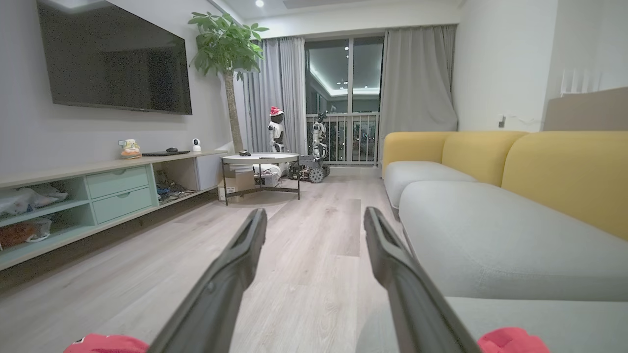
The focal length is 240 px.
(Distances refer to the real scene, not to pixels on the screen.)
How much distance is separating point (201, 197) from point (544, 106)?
3124mm

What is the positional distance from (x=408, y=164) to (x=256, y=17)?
3233 mm

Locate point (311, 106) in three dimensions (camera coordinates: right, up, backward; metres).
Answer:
(-0.034, 1.202, -4.199)

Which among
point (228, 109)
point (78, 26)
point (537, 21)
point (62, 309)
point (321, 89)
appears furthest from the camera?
point (321, 89)

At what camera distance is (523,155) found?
1.386 meters

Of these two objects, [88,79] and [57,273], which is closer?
[57,273]

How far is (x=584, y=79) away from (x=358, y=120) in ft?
9.046

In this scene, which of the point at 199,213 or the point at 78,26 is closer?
the point at 78,26

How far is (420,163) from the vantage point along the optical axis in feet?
8.109

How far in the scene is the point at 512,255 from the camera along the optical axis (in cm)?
64.2

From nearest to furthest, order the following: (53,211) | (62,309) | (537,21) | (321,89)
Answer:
(62,309) < (53,211) < (537,21) < (321,89)

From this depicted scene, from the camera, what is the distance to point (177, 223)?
195.4 centimetres

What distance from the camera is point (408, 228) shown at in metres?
1.397

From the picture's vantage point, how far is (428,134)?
2.804 metres

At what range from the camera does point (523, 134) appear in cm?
153.2

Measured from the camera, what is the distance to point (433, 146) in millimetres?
2750

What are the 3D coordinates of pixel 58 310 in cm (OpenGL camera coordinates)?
(-105.1, -55.3, -96.4)

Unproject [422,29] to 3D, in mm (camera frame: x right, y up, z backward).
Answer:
(1579, 2132, -3507)

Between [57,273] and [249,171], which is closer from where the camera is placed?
[57,273]

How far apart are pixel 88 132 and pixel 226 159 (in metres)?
1.013

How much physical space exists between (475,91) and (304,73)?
237.8 centimetres

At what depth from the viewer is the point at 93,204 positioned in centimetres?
138.5

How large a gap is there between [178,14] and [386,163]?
2.775m
